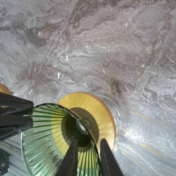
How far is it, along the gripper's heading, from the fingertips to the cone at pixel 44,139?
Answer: 1.2 inches
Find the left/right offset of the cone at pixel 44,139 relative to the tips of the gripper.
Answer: Left by 2.1 inches
